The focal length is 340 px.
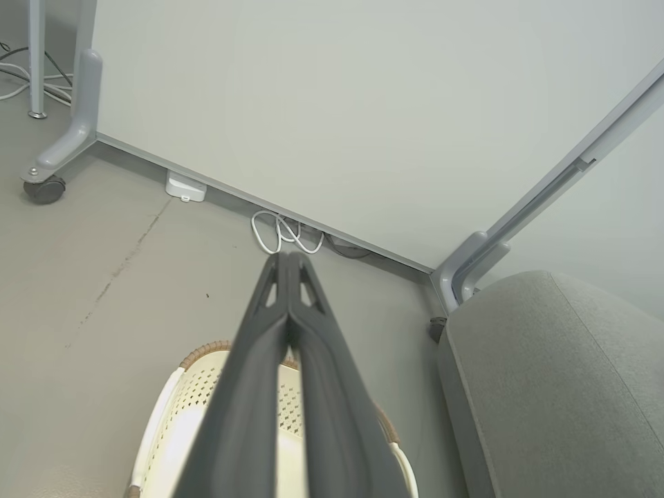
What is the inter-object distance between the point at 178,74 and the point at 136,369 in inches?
21.36

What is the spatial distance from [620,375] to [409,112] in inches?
21.41

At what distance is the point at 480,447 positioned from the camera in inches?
22.11

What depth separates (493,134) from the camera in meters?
0.728

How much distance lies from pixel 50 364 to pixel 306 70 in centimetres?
64.2

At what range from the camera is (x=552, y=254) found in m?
0.951

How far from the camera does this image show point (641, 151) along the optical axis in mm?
756

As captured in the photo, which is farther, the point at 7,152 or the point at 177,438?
the point at 7,152

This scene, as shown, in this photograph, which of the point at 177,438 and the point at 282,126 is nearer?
the point at 177,438

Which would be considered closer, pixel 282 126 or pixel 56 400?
pixel 56 400

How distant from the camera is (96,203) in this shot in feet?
2.115

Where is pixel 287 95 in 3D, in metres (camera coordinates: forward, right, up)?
(0.656, -0.088, 0.307)

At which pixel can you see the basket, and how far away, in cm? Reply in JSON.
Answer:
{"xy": [199, 353], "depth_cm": 38.4}

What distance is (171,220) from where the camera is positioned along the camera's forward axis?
2.355ft

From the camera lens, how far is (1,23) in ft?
2.977

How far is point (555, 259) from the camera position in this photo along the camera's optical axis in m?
0.964

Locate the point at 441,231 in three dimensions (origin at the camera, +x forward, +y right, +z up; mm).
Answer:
(892, 280, 45)

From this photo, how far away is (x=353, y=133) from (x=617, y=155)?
57.9 centimetres
